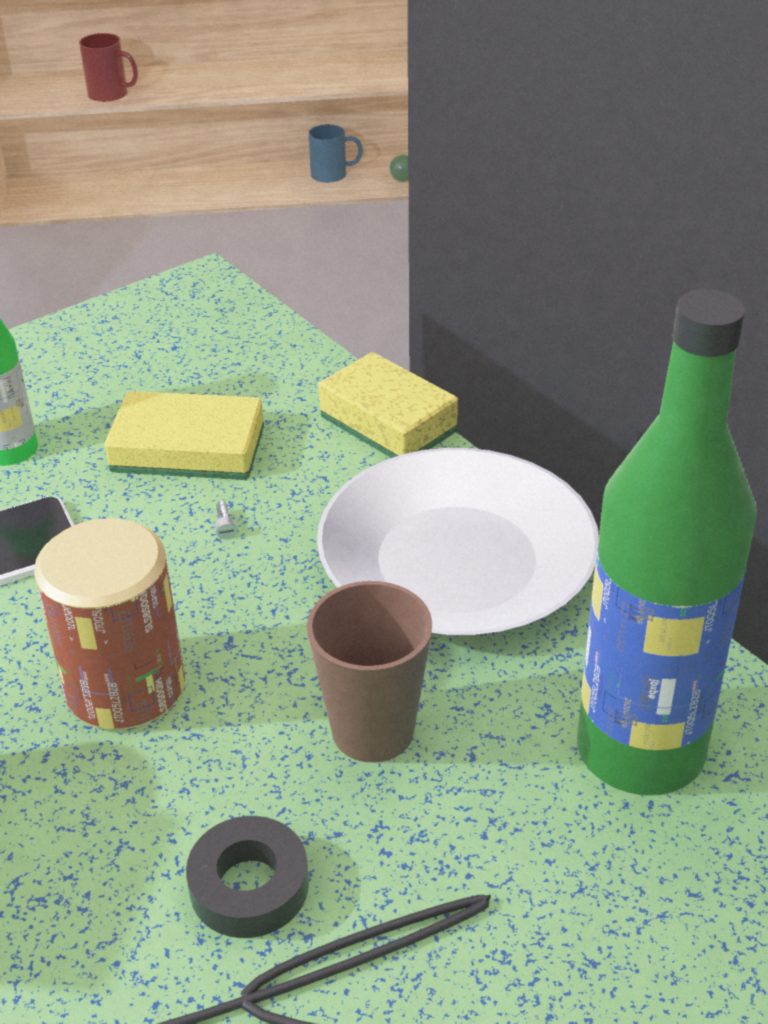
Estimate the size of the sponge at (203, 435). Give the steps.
Physical size ≈ 10.9 cm
Edges: (110, 430), (259, 439)
Apparent size = sqrt((259 - 110)^2 + (439 - 430)^2) = 149 px
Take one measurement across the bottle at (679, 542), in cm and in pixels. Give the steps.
Physical size ≈ 7.4 cm
Edges: (600, 526), (747, 556)
Apparent size = sqrt((747 - 600)^2 + (556 - 526)^2) = 150 px
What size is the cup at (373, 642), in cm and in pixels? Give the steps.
Physical size ≈ 10.4 cm
Edges: (359, 582), (400, 753)
Apparent size = sqrt((400 - 359)^2 + (753 - 582)^2) = 176 px
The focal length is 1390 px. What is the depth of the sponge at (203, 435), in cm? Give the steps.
Depth = focal length * physical size / apparent size = 1390 * 10.9 / 149 = 101.7 cm
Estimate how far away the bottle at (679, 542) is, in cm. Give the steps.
Depth = focal length * physical size / apparent size = 1390 * 7.4 / 150 = 68.6 cm
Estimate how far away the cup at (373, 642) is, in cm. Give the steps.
Depth = focal length * physical size / apparent size = 1390 * 10.4 / 176 = 82.1 cm
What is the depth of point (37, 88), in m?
2.783
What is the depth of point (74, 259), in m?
2.741
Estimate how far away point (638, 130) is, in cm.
109.7
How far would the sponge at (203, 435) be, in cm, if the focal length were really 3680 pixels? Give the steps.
Depth = focal length * physical size / apparent size = 3680 * 10.9 / 149 = 269.2 cm
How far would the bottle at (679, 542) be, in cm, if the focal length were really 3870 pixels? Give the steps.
Depth = focal length * physical size / apparent size = 3870 * 7.4 / 150 = 190.9 cm
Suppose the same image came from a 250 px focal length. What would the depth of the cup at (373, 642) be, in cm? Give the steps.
Depth = focal length * physical size / apparent size = 250 * 10.4 / 176 = 14.8 cm
